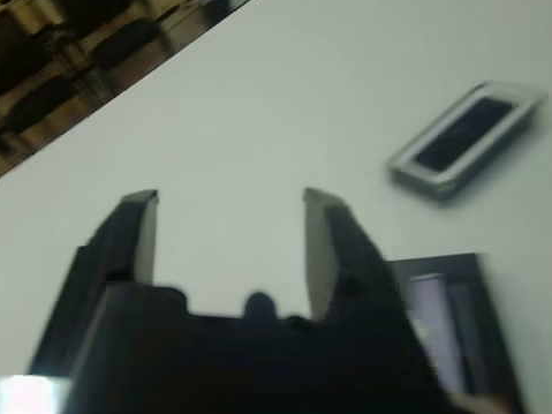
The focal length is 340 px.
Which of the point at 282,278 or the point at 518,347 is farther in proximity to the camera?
the point at 282,278

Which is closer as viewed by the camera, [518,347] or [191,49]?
[518,347]

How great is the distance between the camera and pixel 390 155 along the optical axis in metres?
0.31

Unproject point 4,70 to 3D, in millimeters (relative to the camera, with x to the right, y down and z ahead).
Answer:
(-1789, -906, 2090)

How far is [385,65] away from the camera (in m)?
0.40

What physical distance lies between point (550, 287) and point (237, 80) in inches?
16.90

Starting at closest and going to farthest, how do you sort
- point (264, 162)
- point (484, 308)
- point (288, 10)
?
1. point (484, 308)
2. point (264, 162)
3. point (288, 10)

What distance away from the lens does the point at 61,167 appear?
527 millimetres

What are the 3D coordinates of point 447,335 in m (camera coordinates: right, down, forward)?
(0.087, 0.066, 0.182)

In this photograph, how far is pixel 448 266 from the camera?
0.676ft

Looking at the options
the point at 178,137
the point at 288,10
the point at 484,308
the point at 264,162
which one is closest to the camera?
the point at 484,308

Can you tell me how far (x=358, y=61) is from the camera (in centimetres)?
42.4

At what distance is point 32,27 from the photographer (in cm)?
224.2

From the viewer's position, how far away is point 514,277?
21.6 cm

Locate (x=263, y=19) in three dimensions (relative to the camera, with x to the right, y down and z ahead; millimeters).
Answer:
(-24, -330, 622)

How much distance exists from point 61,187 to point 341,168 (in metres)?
0.41

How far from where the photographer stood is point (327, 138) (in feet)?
1.16

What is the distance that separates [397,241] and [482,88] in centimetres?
14.8

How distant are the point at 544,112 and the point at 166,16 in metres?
2.93

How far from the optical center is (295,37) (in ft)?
1.73

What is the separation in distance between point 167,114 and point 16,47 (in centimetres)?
238.4

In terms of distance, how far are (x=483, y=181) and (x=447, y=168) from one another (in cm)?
3.1
